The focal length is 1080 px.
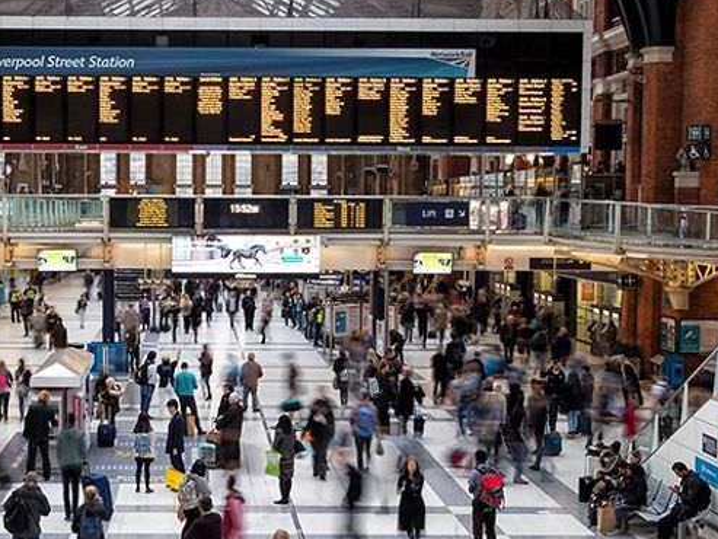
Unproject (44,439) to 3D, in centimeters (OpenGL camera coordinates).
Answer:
(-458, -247, -1542)

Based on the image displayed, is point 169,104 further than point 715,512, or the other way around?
point 169,104

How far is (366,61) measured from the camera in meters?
22.3

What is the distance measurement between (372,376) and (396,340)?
3279 millimetres

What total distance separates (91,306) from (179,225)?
2066 cm

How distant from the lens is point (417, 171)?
38.8 metres

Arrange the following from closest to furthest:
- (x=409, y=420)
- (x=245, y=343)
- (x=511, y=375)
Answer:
1. (x=409, y=420)
2. (x=511, y=375)
3. (x=245, y=343)

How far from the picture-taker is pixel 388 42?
22.4m

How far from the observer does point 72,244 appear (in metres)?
24.2

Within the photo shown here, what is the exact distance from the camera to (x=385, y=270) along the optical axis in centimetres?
2481

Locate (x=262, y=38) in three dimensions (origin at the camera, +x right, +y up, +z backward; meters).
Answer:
(-2.02, 4.84, -22.25)

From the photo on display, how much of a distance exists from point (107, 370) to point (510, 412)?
339 inches

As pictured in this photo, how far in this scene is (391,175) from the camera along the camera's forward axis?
35659 millimetres

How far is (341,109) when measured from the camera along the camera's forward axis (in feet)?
73.3

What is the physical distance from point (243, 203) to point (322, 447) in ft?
27.6

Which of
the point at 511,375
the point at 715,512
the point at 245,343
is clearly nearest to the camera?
the point at 715,512

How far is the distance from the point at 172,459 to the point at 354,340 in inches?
370

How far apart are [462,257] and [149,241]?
705cm

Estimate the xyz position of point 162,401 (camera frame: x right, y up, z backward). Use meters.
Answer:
(-4.17, -2.77, -22.63)

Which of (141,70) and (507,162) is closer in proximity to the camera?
(141,70)

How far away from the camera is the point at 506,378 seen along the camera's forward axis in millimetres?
24405

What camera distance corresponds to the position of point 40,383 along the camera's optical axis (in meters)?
15.7

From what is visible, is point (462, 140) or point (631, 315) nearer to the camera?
point (462, 140)
